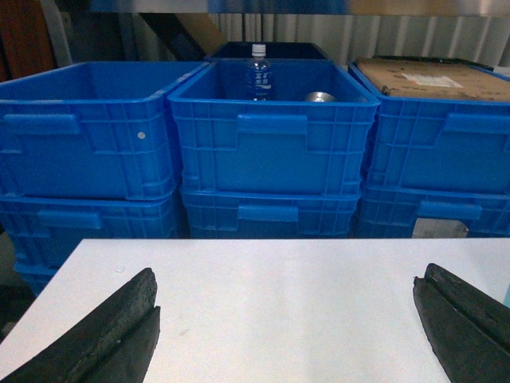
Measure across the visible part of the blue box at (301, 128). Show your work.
Real size ≈ 28.8 cm
Edges: (178, 128), (369, 128)
Apparent size = 369 - 178 = 191 px
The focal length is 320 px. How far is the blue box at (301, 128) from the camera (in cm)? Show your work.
Distance from the camera = focal length × real size / apparent size = 320 × 28.8 / 191 = 48.3 cm
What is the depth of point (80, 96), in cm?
73.8
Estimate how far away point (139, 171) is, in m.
0.484
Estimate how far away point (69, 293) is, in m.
0.425
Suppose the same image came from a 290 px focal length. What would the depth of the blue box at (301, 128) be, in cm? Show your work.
Distance from the camera = focal length × real size / apparent size = 290 × 28.8 / 191 = 43.7 cm
